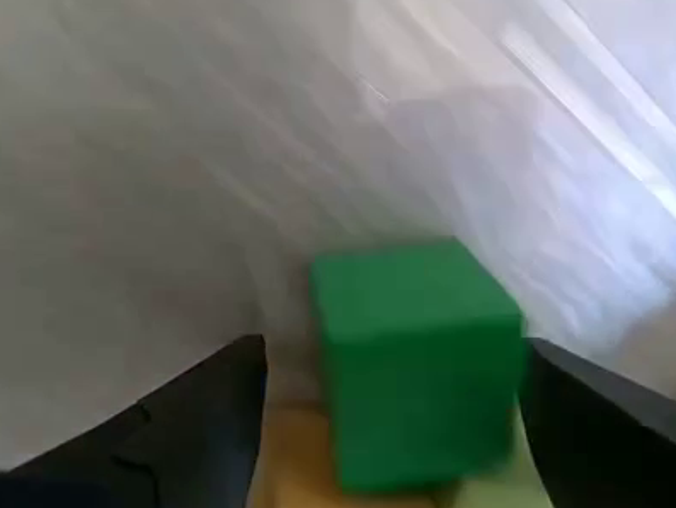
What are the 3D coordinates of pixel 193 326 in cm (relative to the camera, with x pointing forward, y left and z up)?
(11.1, 2.9, -1.5)

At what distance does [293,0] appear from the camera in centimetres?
9.1

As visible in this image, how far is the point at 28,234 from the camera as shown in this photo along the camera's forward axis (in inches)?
3.97

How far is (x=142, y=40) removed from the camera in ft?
0.30

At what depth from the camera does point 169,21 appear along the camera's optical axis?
0.297 ft

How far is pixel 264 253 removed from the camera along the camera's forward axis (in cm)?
10.7

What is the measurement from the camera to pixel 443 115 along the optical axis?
0.331 ft

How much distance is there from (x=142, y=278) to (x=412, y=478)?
0.202ft

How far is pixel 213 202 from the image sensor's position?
0.10m

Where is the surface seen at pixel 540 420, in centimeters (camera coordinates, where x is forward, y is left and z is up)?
(10.0, -3.7, -3.0)

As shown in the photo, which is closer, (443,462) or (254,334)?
(443,462)

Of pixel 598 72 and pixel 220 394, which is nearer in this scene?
pixel 220 394

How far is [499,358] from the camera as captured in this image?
84 mm

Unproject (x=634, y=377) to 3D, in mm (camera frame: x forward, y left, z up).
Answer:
(129, -70, -29)

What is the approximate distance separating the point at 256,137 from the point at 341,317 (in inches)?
1.44

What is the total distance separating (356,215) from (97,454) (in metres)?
0.06

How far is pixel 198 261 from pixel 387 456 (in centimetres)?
5.0

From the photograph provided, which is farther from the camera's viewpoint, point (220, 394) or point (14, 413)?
point (14, 413)

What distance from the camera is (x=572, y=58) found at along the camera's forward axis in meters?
0.10

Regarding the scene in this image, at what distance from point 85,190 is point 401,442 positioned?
69mm

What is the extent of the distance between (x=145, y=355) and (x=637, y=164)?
105mm
